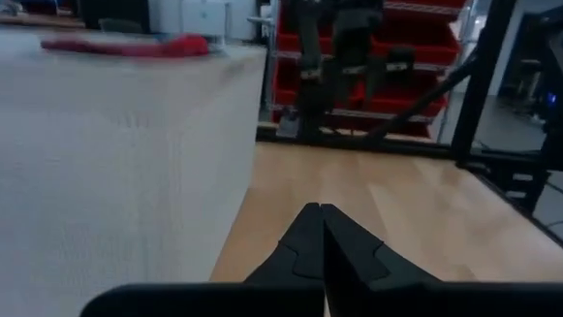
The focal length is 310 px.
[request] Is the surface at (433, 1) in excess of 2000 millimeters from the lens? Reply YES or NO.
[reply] NO.
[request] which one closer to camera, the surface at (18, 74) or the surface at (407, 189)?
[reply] Of the surface at (18, 74) and the surface at (407, 189), the one in front from the camera's view is the surface at (18, 74).
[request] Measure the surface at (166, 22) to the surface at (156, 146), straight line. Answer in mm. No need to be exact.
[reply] The real-world distance between the surface at (166, 22) and the surface at (156, 146) is approximately 4538 millimeters.
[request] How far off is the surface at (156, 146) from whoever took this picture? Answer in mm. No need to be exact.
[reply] The z-distance from the camera to the surface at (156, 146) is 163 millimeters.
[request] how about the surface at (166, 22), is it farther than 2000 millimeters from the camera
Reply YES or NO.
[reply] YES.
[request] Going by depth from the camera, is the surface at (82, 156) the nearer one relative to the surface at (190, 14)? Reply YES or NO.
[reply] YES.
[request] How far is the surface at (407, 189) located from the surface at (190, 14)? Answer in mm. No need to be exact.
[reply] Going straight from the surface at (407, 189) to the surface at (190, 14) covers 4246 millimeters.
